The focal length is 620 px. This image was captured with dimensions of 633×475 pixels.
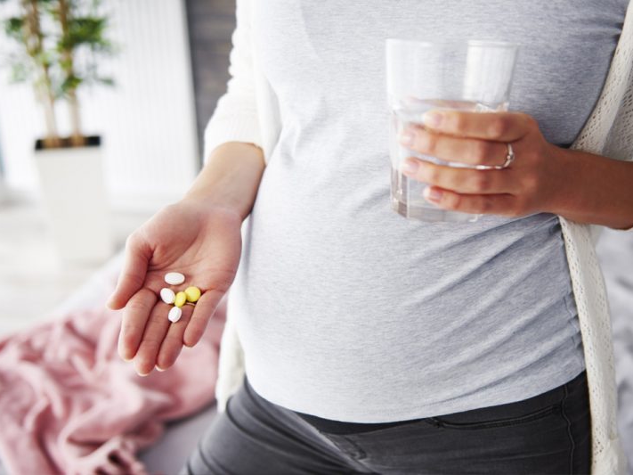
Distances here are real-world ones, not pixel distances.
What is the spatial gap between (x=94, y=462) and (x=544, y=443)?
33.2 inches

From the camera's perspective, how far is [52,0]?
2.59 m

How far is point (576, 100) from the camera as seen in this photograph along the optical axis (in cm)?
65

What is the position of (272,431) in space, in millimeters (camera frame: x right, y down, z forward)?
(-57, 252, 807)

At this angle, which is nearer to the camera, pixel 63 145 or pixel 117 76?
pixel 63 145

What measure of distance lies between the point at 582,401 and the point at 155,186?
3.01 metres

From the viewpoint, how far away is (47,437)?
1.26 m

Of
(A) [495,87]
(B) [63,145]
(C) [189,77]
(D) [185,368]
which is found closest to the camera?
(A) [495,87]

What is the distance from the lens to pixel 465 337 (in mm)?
668

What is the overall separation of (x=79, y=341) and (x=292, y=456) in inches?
36.9

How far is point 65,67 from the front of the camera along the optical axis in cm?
253

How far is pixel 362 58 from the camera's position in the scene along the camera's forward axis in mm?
658

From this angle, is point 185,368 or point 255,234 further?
point 185,368

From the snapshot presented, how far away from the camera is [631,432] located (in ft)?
4.07

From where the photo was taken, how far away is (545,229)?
0.68 metres

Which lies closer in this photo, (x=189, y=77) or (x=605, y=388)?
(x=605, y=388)

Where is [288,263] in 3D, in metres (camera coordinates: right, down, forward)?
(-0.03, 0.03, 0.71)

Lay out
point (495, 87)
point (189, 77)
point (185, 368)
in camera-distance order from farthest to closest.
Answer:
point (189, 77)
point (185, 368)
point (495, 87)

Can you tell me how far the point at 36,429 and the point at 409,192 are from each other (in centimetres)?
104

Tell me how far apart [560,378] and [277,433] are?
354 millimetres

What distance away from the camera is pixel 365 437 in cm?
72

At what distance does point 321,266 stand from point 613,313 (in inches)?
48.1

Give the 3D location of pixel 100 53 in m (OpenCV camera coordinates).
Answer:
(-1.06, -0.90, 3.04)
